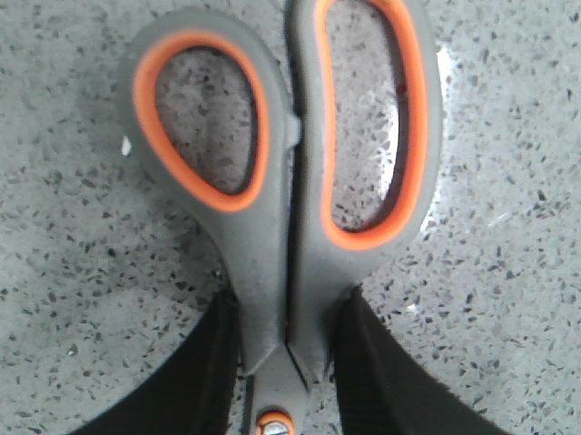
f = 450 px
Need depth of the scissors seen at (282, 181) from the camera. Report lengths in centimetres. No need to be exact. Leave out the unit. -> 10
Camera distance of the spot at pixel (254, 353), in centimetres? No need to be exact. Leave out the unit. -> 11
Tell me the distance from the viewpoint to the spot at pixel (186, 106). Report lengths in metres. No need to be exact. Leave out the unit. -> 0.12
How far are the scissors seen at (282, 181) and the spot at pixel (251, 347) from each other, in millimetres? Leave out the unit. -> 42
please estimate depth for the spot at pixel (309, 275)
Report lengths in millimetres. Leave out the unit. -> 105
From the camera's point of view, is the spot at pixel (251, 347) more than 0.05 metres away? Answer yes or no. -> Yes
